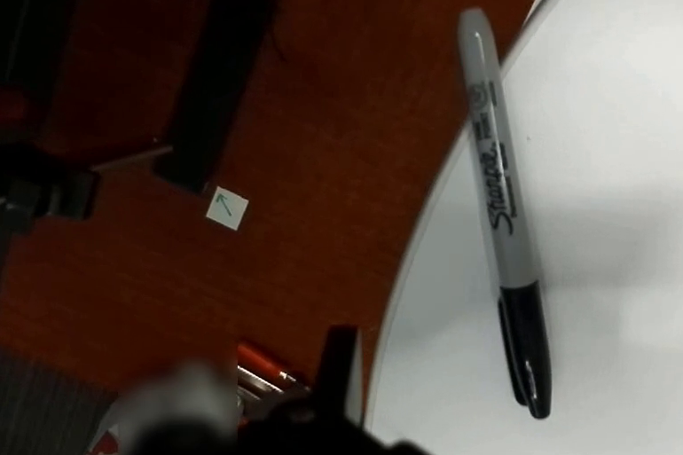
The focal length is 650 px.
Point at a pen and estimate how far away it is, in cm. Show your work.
Position in the image: (498, 187)
Edges: (468, 10), (540, 418)
Span in the image = √((540 − 468)² + (418 − 10)²) = 414 px
True span ≈ 13.6 cm
Depth = focal length × true span / span in the image = 650 × 13.6 / 414 = 21.4 cm
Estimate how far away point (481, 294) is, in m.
0.22
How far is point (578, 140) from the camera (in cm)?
20.7
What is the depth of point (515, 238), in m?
0.20
